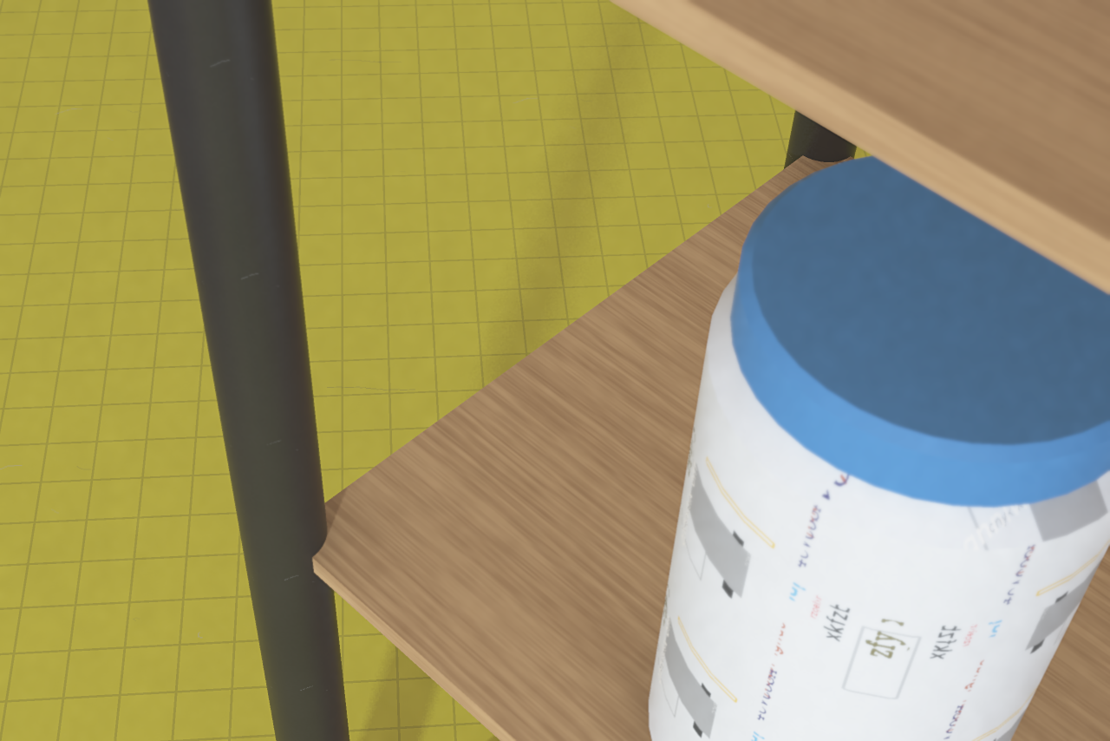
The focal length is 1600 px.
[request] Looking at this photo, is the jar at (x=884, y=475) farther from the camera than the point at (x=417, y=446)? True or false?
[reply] false
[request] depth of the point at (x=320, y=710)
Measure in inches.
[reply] The point at (x=320, y=710) is at a depth of 17.9 inches.
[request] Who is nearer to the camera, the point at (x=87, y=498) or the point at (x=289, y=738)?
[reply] Of the point at (x=289, y=738) and the point at (x=87, y=498), the one nearer the lens is the point at (x=289, y=738).
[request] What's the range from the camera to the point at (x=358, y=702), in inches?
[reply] The camera sees the point at (x=358, y=702) at a depth of 24.7 inches.
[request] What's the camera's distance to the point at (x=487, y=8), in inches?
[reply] The depth of the point at (x=487, y=8) is 37.0 inches.
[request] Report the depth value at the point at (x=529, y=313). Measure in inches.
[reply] The camera sees the point at (x=529, y=313) at a depth of 30.4 inches.
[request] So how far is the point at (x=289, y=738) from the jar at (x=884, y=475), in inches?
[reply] The vector from the point at (x=289, y=738) to the jar at (x=884, y=475) has a length of 10.5 inches.
